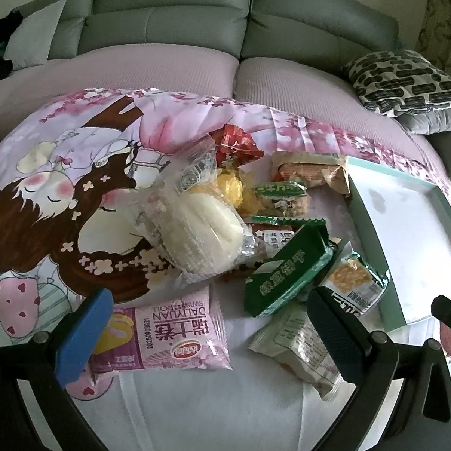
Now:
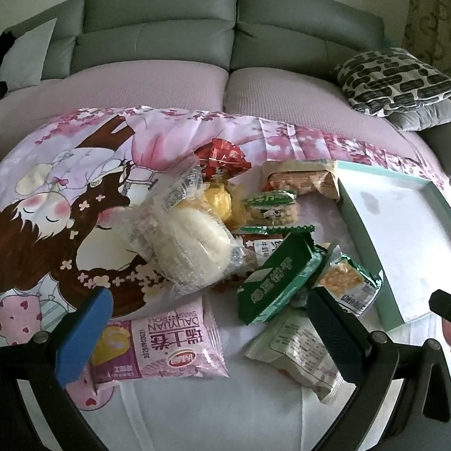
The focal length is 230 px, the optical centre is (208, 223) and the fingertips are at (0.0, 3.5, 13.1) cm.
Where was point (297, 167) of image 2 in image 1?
[308, 159]
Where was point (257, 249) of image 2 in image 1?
[266, 240]
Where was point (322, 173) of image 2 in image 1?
[333, 167]
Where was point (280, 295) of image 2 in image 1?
[290, 289]
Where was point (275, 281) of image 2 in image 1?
[286, 273]
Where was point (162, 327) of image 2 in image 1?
[167, 316]
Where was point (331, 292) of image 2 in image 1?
[338, 289]
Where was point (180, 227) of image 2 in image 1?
[192, 212]
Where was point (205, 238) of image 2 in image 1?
[217, 225]
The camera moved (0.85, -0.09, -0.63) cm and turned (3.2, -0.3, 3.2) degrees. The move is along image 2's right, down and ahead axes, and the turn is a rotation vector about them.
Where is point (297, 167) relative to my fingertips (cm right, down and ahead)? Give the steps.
Same point in image 1: (308, 159)
Lens distortion: too large to triangulate
Estimated depth ≈ 24.3 cm
Right of the camera ≈ 10.2 cm
Down from the camera ≈ -6.4 cm
From the fingertips = (right, down, depth) − fingertips = (10.2, -6.4, 24.3) − (0.0, 3.5, 13.1) = (10.2, -9.9, 11.2) cm
Between the fingers? no
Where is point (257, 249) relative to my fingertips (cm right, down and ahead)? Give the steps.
Same point in image 1: (266, 240)
Lens distortion: small
With the camera's turn undone = (266, 240) rotated by (-3.2, 0.3, -3.2) degrees = (269, 250)
Disparity in x = 269 − 257 = 12 px
Pixels from centre = 269 − 208 = 61 px
Depth = (focal length × move right − pixels from centre × move ahead) ÷ disparity = (230 × 0.85 − 61 × (-0.63)) ÷ 12 = (195.5 − (-38.43)) ÷ 12 = 233.93 ÷ 12 = 19.5 cm
Right of the camera = (x − centre x) × depth ÷ focal length = (257 − 208) × 19.5 ÷ 230 = 4.2 cm
Down from the camera = (y − centre y) × depth ÷ focal length = (249 − 223) × 19.5 ÷ 230 = 2.2 cm
From the fingertips = (right, down, depth) − fingertips = (4.2, 2.2, 19.5) − (0.0, 3.5, 13.1) = (4.2, -1.3, 6.4) cm
Between the fingers? no
